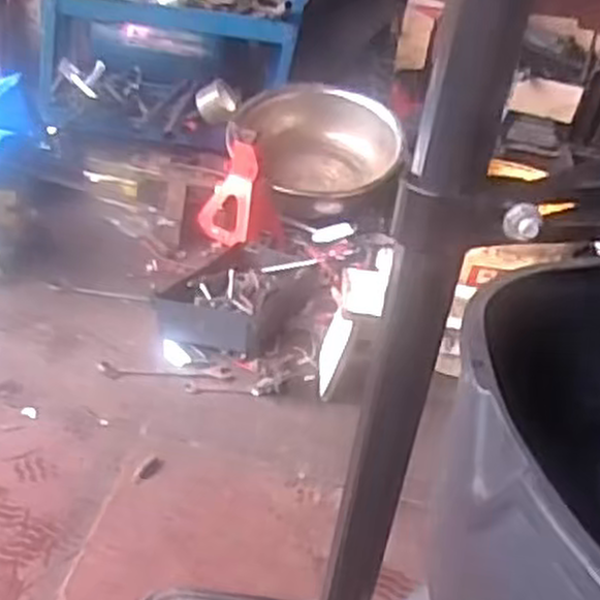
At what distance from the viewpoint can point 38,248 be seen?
182.7 centimetres

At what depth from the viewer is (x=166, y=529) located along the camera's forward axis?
1.147m

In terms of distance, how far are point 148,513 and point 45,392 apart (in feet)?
1.147

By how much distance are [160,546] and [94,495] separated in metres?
0.178

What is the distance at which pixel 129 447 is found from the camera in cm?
132.7

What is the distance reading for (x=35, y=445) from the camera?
50.53 inches

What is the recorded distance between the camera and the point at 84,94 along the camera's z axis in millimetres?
2350

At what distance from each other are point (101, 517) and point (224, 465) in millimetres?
251

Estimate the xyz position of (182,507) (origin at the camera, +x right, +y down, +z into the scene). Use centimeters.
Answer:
(-18.2, 32.1, 122.0)

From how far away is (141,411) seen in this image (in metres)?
1.415

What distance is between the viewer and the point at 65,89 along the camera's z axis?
7.654ft

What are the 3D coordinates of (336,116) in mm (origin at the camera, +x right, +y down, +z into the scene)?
(84, -469, 2258)

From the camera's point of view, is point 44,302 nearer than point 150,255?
Yes

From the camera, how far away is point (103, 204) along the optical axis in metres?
1.984

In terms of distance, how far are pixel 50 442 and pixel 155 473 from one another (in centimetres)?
18.8

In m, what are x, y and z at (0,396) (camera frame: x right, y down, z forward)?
(-0.520, 0.166, 1.362)

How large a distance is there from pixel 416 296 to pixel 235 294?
4.508ft

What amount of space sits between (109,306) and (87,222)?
335mm

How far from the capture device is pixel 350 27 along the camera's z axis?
2650 millimetres
